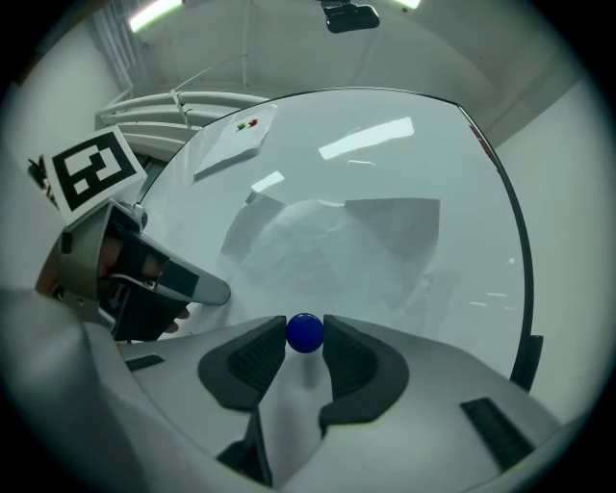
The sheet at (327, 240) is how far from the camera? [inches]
5.3 in
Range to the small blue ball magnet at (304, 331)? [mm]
100 mm
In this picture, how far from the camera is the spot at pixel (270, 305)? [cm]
12.8 cm
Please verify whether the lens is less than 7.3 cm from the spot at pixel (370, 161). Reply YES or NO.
NO
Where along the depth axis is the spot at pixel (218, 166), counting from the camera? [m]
0.276 m
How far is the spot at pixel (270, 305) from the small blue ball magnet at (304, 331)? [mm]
43 mm
